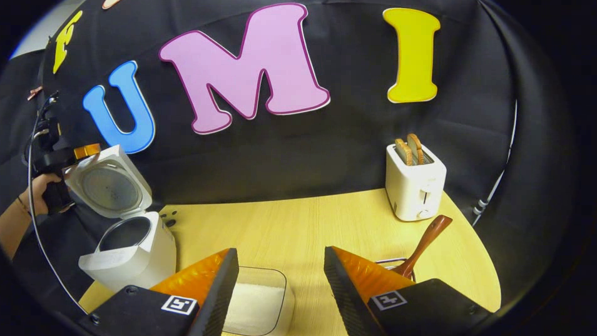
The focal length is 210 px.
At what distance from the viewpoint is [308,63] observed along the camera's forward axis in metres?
0.39

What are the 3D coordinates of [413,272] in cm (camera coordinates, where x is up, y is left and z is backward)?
(-20.3, -20.8, -26.2)

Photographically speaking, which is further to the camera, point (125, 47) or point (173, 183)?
point (173, 183)

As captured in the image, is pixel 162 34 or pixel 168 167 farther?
pixel 168 167

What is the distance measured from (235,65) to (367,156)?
45.2 cm

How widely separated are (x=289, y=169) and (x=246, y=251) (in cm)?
29.8

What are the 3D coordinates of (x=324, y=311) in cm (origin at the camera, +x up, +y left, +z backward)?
(-32.1, -6.4, -29.8)

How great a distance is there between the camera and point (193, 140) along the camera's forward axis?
0.50 metres

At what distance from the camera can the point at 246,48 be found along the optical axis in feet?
1.17

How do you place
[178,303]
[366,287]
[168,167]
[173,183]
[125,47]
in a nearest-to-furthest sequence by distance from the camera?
1. [178,303]
2. [366,287]
3. [125,47]
4. [168,167]
5. [173,183]

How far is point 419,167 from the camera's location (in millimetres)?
431

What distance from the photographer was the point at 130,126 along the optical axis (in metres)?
0.43

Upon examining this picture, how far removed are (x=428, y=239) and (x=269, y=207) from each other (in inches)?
20.78

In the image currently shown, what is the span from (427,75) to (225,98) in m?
0.53

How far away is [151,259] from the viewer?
0.29 metres

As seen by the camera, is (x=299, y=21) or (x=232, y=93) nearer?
(x=299, y=21)

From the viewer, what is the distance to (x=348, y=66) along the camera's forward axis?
1.309 ft

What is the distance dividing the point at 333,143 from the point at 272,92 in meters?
0.23

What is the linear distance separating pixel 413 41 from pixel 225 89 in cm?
48.7

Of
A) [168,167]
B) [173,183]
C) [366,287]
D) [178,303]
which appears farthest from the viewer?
[173,183]

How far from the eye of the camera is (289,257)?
456 millimetres

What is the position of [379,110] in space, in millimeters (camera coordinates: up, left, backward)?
(167, -217, -479)

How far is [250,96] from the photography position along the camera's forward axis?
0.43 m
